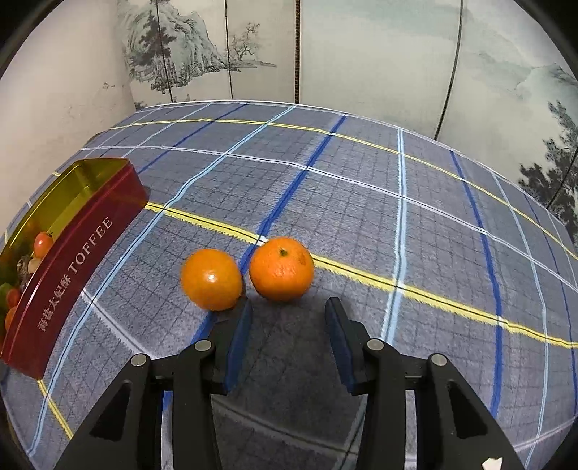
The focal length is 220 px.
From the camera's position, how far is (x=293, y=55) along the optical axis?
54.5 centimetres

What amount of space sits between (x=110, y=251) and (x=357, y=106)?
751mm

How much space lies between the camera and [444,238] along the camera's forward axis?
0.17m

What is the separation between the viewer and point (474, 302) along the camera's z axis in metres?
0.12

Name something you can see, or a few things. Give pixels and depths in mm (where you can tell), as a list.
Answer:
- tin (72, 250)
- checked tablecloth (415, 224): 174 mm

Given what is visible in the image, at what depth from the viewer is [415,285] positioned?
0.448 feet

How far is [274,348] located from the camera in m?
0.11

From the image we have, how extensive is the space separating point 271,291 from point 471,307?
0.15 m

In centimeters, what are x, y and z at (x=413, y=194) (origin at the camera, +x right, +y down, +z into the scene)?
(13.1, -5.3, 20.1)

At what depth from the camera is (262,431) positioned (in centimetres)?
8.4

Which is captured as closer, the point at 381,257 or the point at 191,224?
the point at 381,257

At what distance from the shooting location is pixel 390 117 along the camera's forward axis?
0.58 metres

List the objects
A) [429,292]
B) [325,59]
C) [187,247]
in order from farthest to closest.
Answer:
[325,59] > [187,247] > [429,292]

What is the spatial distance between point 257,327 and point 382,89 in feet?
2.41

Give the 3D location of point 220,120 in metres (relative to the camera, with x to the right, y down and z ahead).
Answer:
(-0.117, -0.218, 0.332)

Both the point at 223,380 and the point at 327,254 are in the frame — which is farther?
the point at 327,254

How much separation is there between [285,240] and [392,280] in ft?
0.26

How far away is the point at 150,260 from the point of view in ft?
0.49
